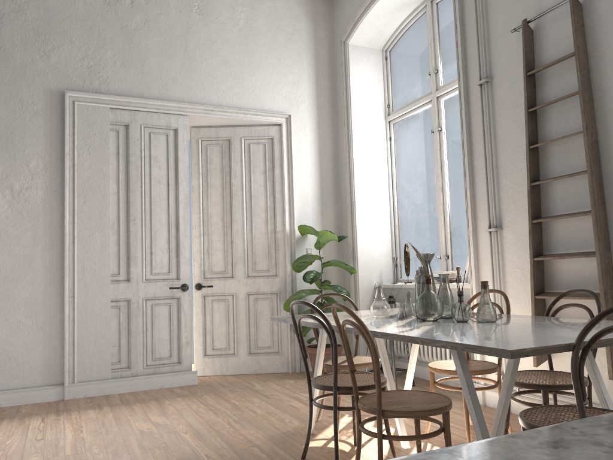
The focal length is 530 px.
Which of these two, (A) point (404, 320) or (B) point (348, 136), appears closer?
(A) point (404, 320)

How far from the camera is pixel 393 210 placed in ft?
20.2

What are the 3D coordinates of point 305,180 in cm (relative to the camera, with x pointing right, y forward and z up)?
(-1, 618, 63)

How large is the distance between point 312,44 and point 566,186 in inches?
152

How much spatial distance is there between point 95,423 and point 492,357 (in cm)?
307

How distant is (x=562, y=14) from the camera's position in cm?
353

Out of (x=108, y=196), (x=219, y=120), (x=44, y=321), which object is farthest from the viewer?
(x=219, y=120)

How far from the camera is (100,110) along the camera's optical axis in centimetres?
529

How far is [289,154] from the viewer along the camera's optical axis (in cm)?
609

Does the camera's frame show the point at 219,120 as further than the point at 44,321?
Yes

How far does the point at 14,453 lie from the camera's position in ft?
11.0

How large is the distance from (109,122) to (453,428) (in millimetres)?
4209

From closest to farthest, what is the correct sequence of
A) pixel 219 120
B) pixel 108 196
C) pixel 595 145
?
pixel 595 145, pixel 108 196, pixel 219 120

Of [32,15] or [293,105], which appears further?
[293,105]

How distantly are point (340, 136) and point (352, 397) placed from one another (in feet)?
12.4

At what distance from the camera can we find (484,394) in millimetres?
4142

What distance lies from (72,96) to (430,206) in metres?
3.76

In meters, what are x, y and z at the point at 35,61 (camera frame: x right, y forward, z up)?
(-2.60, 5.08, 1.66)

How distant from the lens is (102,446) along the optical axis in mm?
3440

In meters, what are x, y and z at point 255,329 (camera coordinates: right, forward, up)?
(-0.57, 5.93, -1.06)

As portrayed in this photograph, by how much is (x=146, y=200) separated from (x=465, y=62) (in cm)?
331

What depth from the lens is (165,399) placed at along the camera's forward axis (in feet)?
15.7

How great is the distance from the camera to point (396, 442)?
330cm
